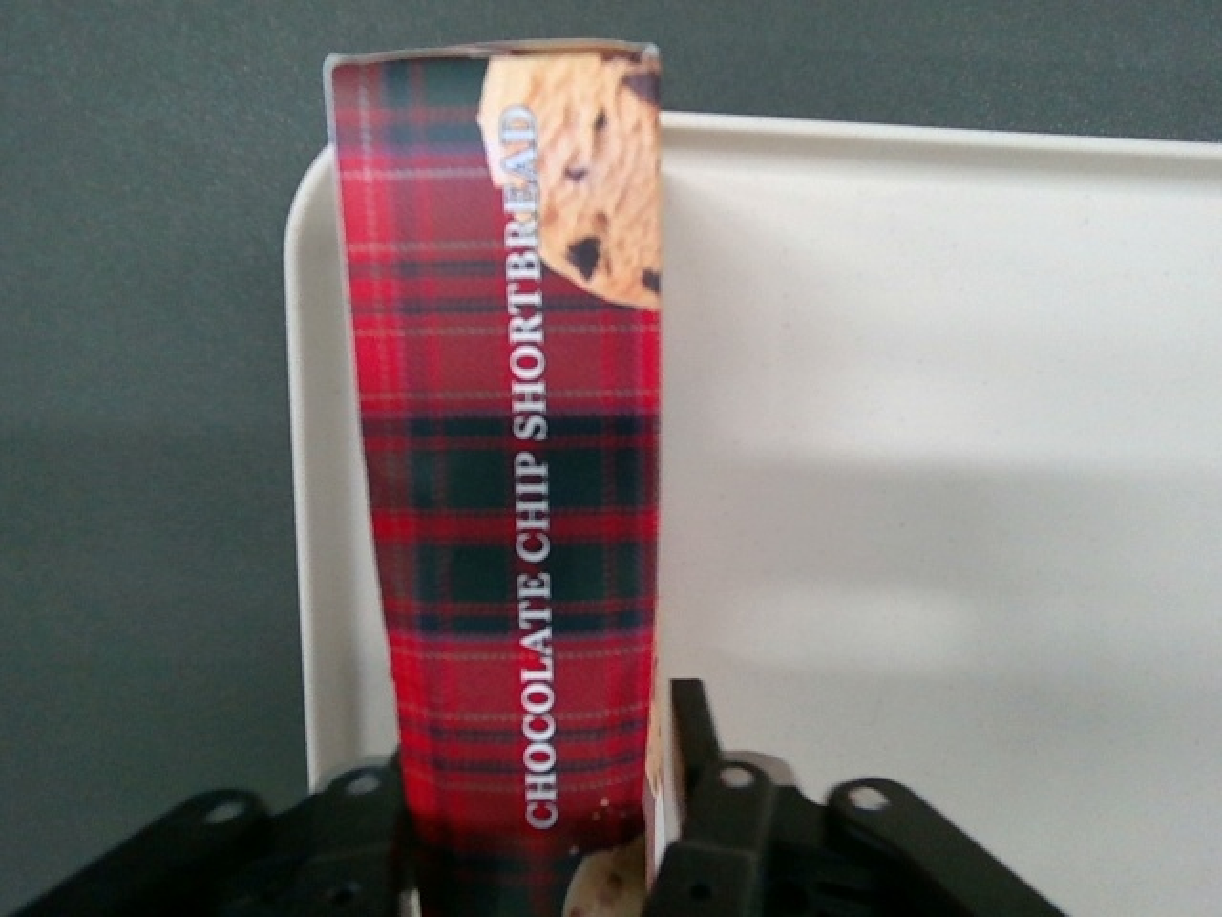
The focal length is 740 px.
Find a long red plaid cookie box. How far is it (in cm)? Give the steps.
Position in the image: (499, 170)
Edges: (369, 481), (657, 478)
Apparent span = sqrt((657 - 369)^2 + (481 - 478)^2) = 288 px
True span: about 3.7 cm
Distance from the camera = focal length * true span / apparent span = 740 * 3.7 / 288 = 9.5 cm
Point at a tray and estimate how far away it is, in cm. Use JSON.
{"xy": [944, 428], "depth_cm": 18.6}
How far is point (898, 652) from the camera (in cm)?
19.8
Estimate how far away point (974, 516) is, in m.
0.191
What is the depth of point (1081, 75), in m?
0.172
